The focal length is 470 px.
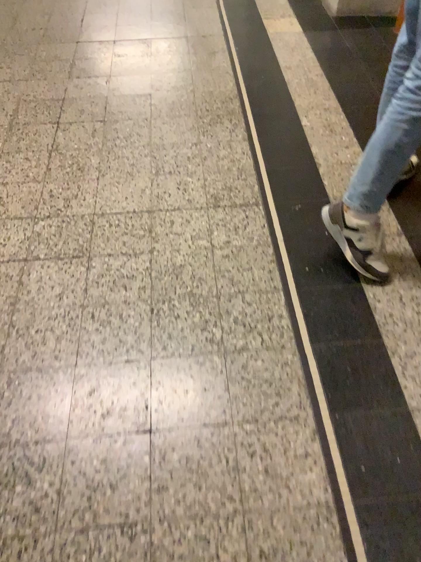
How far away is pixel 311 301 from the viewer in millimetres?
1391

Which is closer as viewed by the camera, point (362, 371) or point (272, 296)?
point (362, 371)

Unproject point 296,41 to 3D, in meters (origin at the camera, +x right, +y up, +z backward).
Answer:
(0.48, 1.28, -2.56)

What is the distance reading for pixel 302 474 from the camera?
1065 millimetres

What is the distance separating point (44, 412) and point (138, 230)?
68 cm

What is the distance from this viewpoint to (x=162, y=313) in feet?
4.48

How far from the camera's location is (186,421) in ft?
3.77

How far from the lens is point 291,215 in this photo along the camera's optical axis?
164 cm

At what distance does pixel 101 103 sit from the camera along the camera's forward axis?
2160 millimetres

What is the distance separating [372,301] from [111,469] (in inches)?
34.0

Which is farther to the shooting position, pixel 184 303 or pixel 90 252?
pixel 90 252

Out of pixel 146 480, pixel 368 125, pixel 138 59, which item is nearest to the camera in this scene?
pixel 146 480

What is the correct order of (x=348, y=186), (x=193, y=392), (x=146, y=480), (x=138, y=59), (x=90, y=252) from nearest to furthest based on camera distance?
(x=146, y=480) → (x=193, y=392) → (x=348, y=186) → (x=90, y=252) → (x=138, y=59)

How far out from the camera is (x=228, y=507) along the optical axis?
102 centimetres

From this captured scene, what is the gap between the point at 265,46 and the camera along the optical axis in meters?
2.54

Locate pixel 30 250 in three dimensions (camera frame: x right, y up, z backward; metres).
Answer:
(-0.59, 0.08, -1.54)

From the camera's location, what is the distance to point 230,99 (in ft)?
7.15

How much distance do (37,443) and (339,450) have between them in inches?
28.5

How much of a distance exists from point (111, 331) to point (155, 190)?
63 cm

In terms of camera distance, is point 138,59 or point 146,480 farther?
point 138,59

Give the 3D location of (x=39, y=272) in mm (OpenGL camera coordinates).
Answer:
(-539, 9, -1474)

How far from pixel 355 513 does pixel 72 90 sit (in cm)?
211

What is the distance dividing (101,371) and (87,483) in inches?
11.2
